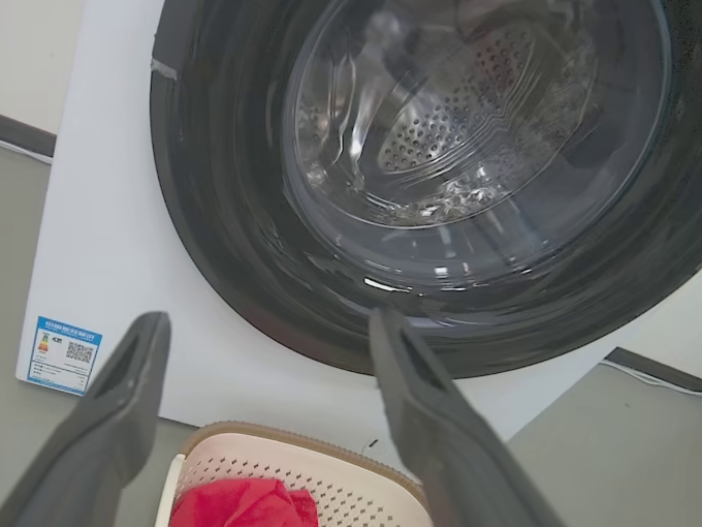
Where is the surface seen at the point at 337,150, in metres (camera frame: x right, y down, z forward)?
(-0.013, -0.097, 0.426)

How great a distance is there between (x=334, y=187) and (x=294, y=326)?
0.436ft

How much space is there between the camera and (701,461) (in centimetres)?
105.4

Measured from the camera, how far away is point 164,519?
14.49 inches

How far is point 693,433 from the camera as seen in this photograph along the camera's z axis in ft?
3.657

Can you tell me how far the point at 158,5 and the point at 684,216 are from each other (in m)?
0.436

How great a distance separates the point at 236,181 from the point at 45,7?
72.1 centimetres

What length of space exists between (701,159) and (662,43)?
0.095m

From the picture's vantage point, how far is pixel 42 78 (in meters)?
0.869

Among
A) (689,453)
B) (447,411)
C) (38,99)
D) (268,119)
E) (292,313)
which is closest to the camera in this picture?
(447,411)

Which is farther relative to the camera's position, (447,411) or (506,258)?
(506,258)

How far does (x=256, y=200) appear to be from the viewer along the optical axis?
40.1cm

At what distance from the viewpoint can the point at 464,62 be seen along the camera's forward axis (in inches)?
15.90

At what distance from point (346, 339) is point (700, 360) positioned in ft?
3.349

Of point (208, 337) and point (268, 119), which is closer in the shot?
point (268, 119)

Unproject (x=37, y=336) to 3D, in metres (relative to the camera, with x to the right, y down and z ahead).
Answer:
(-0.321, 0.076, 0.473)

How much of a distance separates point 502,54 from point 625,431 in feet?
2.858

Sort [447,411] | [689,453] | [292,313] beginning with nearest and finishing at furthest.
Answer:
[447,411] < [292,313] < [689,453]

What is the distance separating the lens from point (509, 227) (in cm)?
48.8

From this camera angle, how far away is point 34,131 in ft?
2.964

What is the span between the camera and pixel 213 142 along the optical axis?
35.8 cm

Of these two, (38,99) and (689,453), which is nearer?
(38,99)

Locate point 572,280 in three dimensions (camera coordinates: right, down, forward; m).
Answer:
(0.193, 0.014, 0.475)
